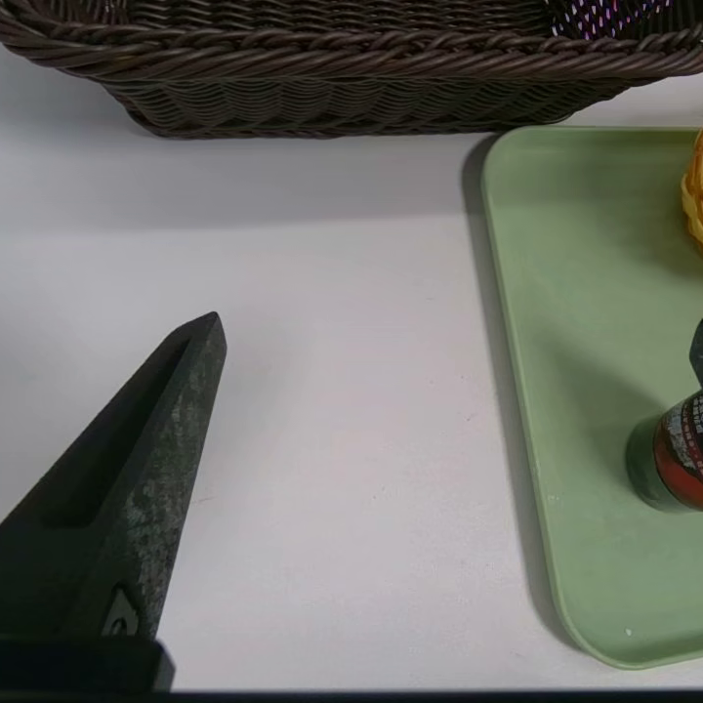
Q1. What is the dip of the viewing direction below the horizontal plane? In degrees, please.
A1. 72

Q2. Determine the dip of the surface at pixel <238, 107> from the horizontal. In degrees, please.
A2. 69

